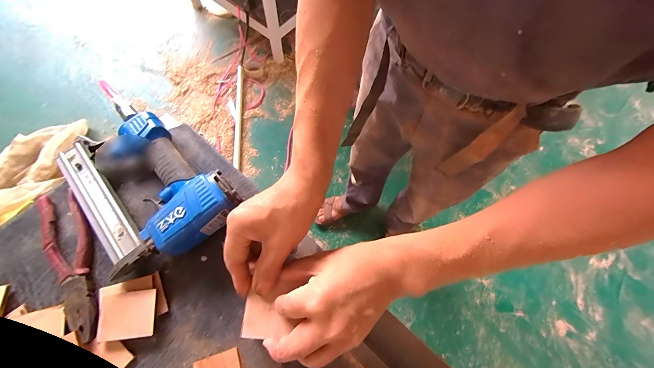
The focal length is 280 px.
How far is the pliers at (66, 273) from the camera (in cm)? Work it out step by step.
Opposite edges: (51, 200), (80, 342)
Real span across the view ≈ 18.0 cm
Span in the image = √((80 − 51)² + (342 − 200)²) = 145 px
Distance = focal length × real span / span in the image = 280 × 18.0 / 145 = 34.8 cm
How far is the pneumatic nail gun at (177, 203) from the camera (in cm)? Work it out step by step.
Opposite edges: (75, 142), (186, 252)
Real span across the view ≈ 20.3 cm
Span in the image = √((186 − 75)² + (252 − 142)²) = 156 px
Distance = focal length × real span / span in the image = 280 × 20.3 / 156 = 36.4 cm
